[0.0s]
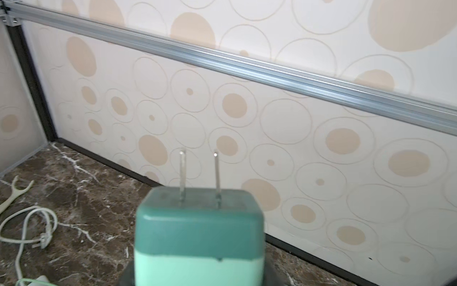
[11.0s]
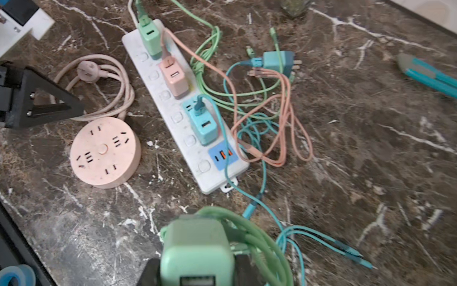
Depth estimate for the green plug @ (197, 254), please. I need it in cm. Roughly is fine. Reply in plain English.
The green plug @ (197, 254) lies at roughly 8 centimetres from the camera.

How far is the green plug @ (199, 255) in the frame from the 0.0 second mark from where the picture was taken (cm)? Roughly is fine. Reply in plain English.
The distance from the camera to the green plug @ (199, 255) in the frame from the 0.0 second mark comes out to 7 centimetres.

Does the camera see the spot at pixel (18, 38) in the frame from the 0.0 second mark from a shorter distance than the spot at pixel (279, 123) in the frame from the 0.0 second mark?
No.

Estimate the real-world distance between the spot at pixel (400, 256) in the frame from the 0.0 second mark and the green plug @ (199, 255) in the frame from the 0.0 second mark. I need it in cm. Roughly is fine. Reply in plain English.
Taking depth into account, the spot at pixel (400, 256) in the frame from the 0.0 second mark and the green plug @ (199, 255) in the frame from the 0.0 second mark are 69 centimetres apart.

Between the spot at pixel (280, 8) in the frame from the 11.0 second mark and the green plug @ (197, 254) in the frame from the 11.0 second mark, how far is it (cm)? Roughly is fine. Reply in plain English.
As the crow flies, the green plug @ (197, 254) in the frame from the 11.0 second mark to the spot at pixel (280, 8) in the frame from the 11.0 second mark is 50 centimetres.

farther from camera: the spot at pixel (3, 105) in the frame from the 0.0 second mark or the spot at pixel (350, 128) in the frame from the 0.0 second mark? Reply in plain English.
Checking the spot at pixel (3, 105) in the frame from the 0.0 second mark against the spot at pixel (350, 128) in the frame from the 0.0 second mark, the farther from the camera turns out to be the spot at pixel (3, 105) in the frame from the 0.0 second mark.

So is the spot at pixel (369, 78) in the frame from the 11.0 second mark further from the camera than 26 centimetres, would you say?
Yes.

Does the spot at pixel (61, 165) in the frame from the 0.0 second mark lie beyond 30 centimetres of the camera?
Yes.

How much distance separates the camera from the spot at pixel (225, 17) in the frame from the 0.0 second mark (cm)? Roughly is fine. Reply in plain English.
The spot at pixel (225, 17) in the frame from the 0.0 second mark appears at a camera distance of 44 centimetres.

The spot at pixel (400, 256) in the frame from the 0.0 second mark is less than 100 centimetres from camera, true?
Yes.

